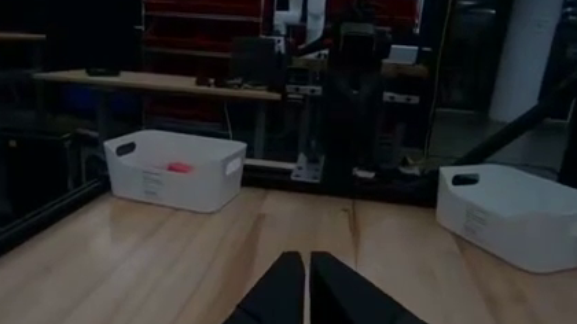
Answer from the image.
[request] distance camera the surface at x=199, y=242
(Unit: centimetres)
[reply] 54.3
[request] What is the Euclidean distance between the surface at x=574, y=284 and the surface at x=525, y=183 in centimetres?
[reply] 18.8
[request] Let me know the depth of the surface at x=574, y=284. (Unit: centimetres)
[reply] 51.7
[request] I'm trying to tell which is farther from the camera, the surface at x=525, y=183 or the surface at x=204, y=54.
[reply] surface at x=204, y=54
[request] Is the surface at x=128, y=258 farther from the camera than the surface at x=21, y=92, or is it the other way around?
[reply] surface at x=21, y=92
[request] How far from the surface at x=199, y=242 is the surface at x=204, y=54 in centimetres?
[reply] 344.9
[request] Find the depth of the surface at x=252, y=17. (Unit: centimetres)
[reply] 386.4
